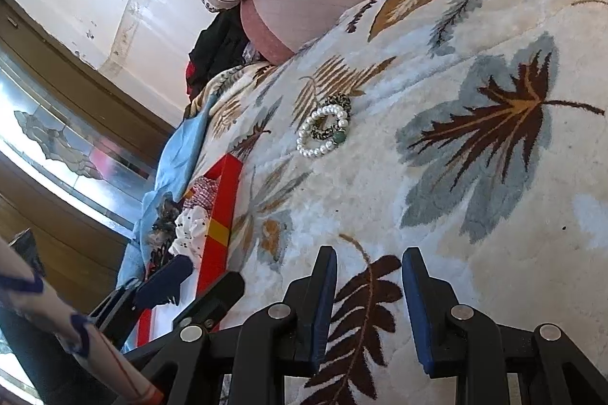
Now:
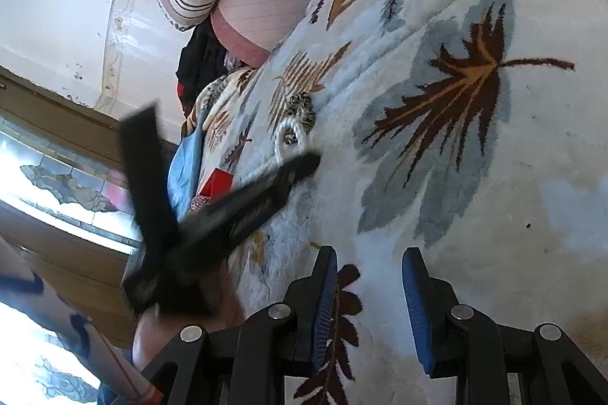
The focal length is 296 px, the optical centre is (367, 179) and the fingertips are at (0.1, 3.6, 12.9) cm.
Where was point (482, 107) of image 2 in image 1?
[527, 134]
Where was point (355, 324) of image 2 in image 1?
[392, 310]
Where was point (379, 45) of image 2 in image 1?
[428, 66]
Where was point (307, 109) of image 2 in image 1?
[345, 110]
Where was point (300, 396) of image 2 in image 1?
[313, 385]
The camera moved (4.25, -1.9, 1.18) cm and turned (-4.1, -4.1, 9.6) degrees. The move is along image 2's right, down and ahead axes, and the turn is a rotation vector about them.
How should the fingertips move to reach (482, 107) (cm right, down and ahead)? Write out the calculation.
Match in image 1: (527, 134)
Lens distortion: too large to triangulate
Depth by eye: about 13.5 cm
Right of the camera: about 5.7 cm
Down from the camera: about -3.5 cm
From the fingertips = (right, down, depth) - fingertips = (5.7, -3.5, 13.5) - (0.1, 3.6, 12.9) = (5.6, -7.1, 0.6) cm
Between the fingers? no
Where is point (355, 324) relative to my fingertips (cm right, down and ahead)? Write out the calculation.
Match in image 1: (392, 310)
Lens distortion: large, but it has little effect on this depth
Without the rotation = (392, 310) rotated by (4.1, 4.1, -9.6) degrees = (432, 279)
Shift in x = 432 - 355 = 77 px
Pixels from centre = 432 - 367 = 65 px
Depth = (focal length * move right - pixels from centre * move ahead) / shift = (296 * 4.25 - 65 * 1.18) / 77 = (1258 - 76.7) / 77 = 1181.3 / 77 = 15.3 cm
Right of the camera: about -0.7 cm
Down from the camera: about 8.2 cm
From the fingertips = (right, down, depth) - fingertips = (-0.7, 8.2, 15.3) - (0.1, 3.6, 12.9) = (-0.8, 4.6, 2.4) cm
Between the fingers? no
